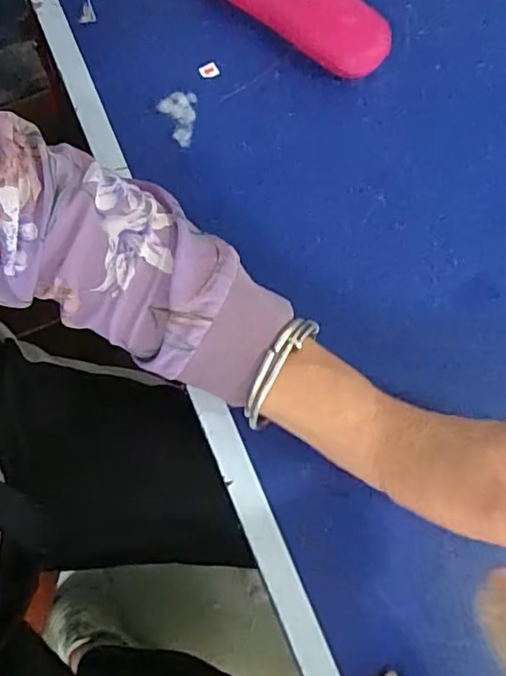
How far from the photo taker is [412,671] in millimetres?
369

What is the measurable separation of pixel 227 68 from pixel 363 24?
97 millimetres

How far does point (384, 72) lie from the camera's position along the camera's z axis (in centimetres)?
42.5

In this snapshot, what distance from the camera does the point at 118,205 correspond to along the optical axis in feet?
1.04

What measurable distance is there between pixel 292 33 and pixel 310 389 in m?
0.26

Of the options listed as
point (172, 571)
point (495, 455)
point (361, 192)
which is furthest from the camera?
point (172, 571)

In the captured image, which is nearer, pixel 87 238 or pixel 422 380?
pixel 87 238

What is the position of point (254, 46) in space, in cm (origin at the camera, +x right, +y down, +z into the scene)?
(0.1, -21.1, 41.1)

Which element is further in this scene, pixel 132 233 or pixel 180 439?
pixel 180 439

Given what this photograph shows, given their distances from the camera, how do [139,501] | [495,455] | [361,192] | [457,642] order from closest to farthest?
[495,455] → [457,642] → [361,192] → [139,501]

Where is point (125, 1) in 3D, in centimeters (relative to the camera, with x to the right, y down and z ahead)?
(-9.2, -24.5, 39.6)

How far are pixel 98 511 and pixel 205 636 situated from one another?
18.92 inches

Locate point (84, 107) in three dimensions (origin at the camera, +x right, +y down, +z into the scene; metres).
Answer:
(-0.117, -0.161, 0.386)

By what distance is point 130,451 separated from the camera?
0.49 meters

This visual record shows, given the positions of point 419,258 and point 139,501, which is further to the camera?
point 139,501

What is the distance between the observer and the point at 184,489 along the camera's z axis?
0.49m

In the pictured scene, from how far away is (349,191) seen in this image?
1.348 feet

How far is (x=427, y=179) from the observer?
42.4 centimetres

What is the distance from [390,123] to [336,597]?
0.31 meters

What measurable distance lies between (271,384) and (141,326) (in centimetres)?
7.7

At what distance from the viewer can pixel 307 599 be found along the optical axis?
37.6cm

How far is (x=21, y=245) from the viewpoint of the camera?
307 millimetres

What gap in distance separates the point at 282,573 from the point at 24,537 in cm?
21.1
